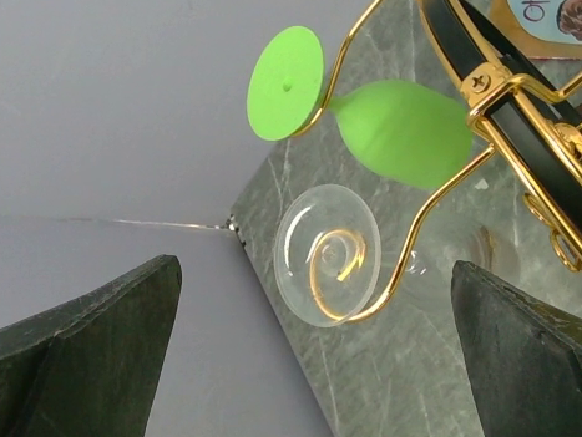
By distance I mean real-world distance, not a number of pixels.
From the point at [406, 427] to the point at [165, 244] it is 40.2cm.
The scene depth at the point at [183, 148] is 64.6cm.
Out of the point at [60, 3] and the point at [431, 148], closest to the camera is the point at [431, 148].
The point at [60, 3] lies at a distance from the point at [431, 148] of about 36.1cm.
